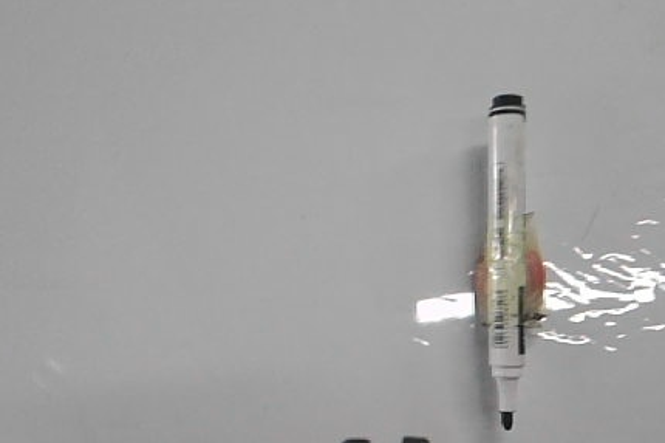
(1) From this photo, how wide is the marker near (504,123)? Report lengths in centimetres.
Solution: 1.6 centimetres
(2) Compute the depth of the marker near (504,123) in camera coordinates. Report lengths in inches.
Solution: 12.3 inches
